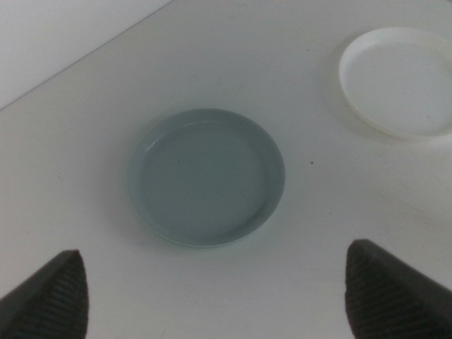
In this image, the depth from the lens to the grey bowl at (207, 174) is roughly 53.0 cm.
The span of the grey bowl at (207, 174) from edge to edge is 18.7 cm.
